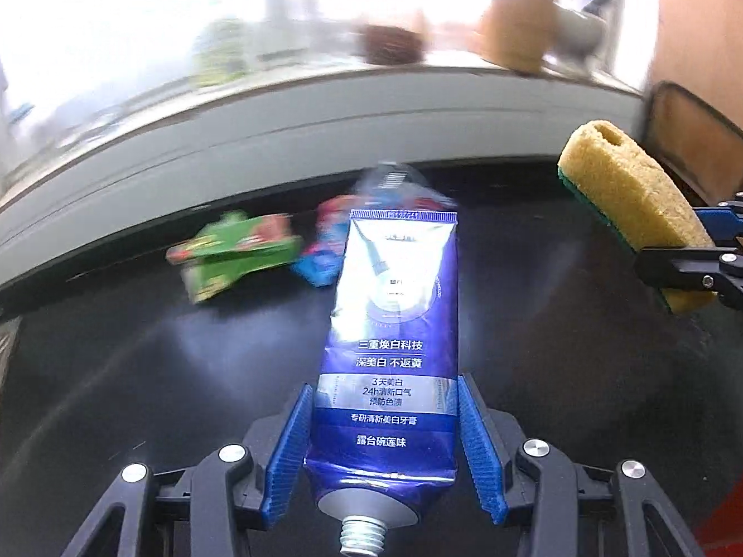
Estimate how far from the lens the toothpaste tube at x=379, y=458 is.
10.0 centimetres
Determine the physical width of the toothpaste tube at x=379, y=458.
4.8 centimetres
